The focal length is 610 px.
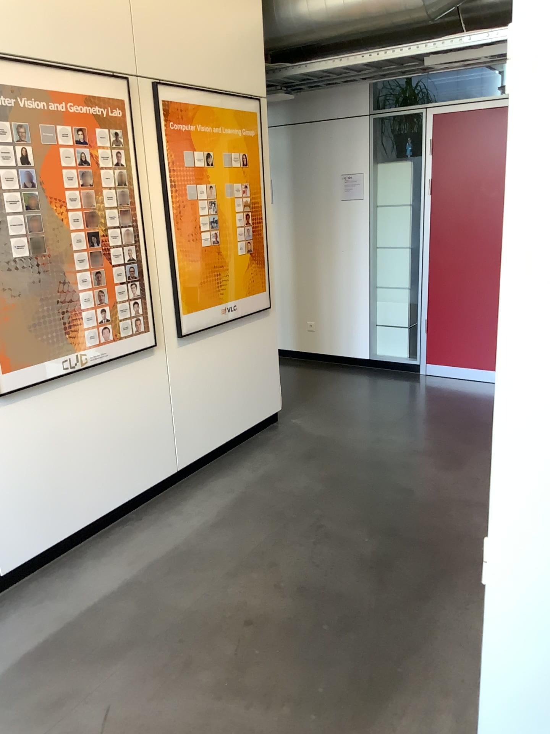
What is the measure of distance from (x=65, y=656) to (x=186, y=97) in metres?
2.68

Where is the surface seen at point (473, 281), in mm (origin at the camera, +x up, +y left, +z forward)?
(608, -1553, 4758)

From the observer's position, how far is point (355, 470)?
3.57 m

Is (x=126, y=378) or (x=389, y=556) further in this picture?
(x=126, y=378)

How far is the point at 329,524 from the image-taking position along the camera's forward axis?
3.00m

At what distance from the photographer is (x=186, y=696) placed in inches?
78.8

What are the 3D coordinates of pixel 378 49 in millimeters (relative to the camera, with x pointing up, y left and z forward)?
(2185, -736, 4297)

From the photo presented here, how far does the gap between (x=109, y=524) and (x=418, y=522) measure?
60.4 inches

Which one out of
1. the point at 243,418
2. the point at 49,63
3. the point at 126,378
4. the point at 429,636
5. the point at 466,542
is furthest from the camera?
the point at 243,418

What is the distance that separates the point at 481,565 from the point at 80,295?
2.19 meters

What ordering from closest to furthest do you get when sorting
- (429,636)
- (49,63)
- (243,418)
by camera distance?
(429,636) < (49,63) < (243,418)

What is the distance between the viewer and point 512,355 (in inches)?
36.3

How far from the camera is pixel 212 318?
3625 millimetres

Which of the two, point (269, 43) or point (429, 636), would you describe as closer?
point (429, 636)

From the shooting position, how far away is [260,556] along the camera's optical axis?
277 centimetres

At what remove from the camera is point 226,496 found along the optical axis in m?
3.33

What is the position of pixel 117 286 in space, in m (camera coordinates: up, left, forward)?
(0.35, 0.76, 2.95)

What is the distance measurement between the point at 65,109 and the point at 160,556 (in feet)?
6.60

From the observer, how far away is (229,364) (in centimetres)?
385

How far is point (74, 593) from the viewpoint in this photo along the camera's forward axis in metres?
2.56

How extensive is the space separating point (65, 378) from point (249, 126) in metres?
1.94

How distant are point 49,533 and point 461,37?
12.1 ft
